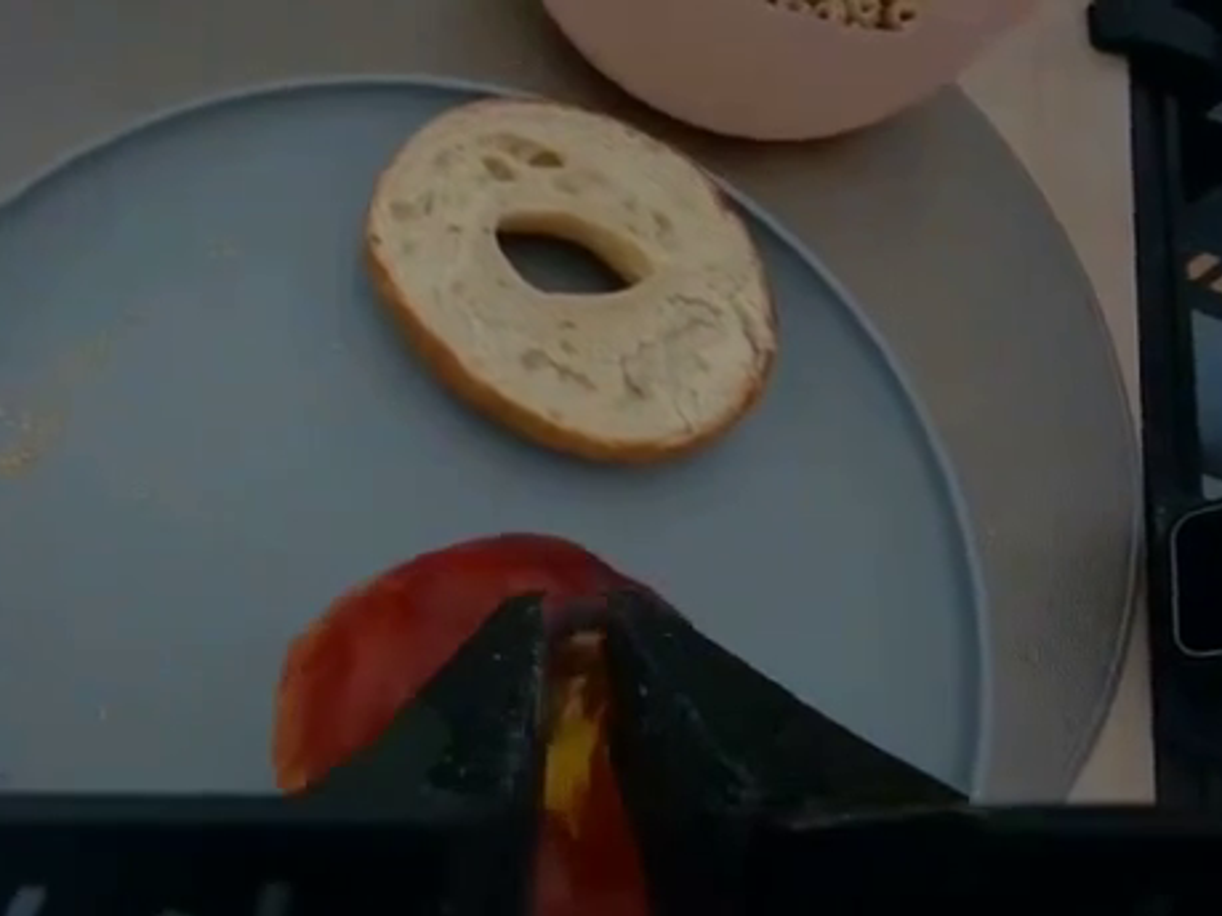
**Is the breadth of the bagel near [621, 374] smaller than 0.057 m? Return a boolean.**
False

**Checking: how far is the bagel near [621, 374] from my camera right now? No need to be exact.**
From the viewpoint of this photo, the bagel near [621, 374] is 21 cm away.

